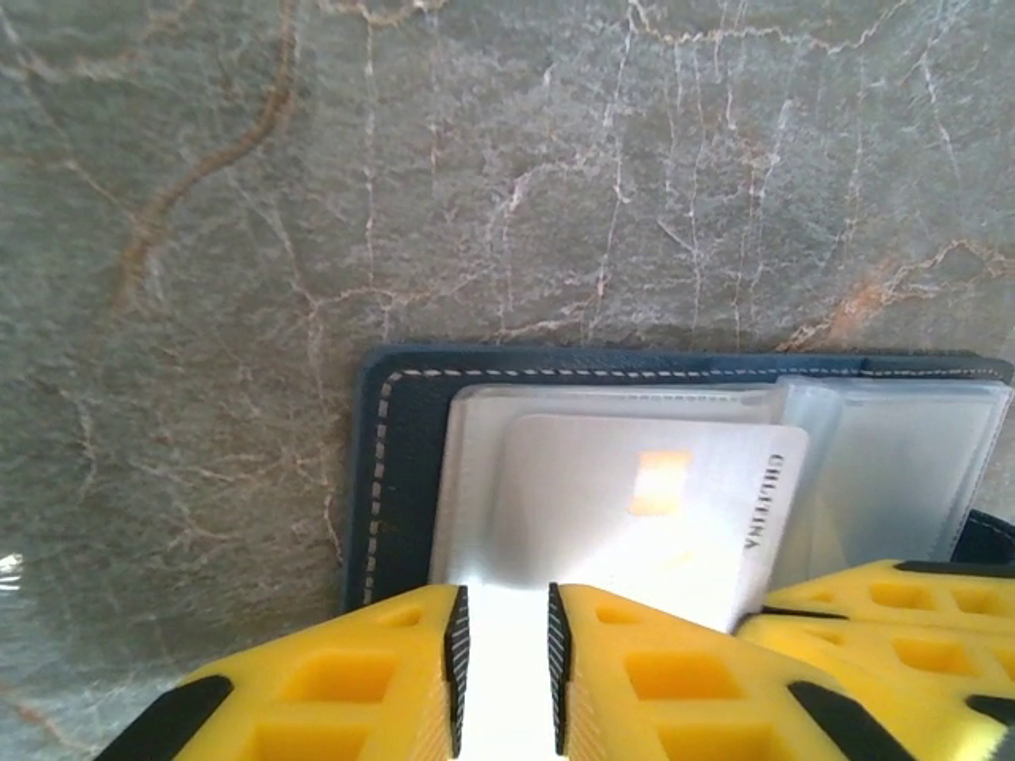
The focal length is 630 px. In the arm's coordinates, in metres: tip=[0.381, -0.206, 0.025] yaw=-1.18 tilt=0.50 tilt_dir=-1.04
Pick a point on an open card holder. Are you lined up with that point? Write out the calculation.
Open card holder: at (397, 460)
Spot straight below the gripper: (497, 599)
Gap right in the image ≈ -0.011 m
Gap up in the image ≈ 0.025 m
Image right, in the arm's axes = (cos(yaw), sin(yaw)) = (cos(-1.18), sin(-1.18)) = (0.381, -0.925)
Image up, in the arm's axes = (-sin(yaw), cos(yaw)) = (0.925, 0.381)
Move = gap right × image right + gap up × image up = -0.011 × (0.381, -0.925) + 0.025 × (0.925, 0.381) = (0.019, 0.020) m
Target = tip + move = (0.381, -0.206) + (0.019, 0.020) = (0.400, -0.186) m
Distance to move = √(0.019² + 0.020²) = 0.028 m
Lined up (within 0.02 m)? 0.028 ≥ 0.02, so no
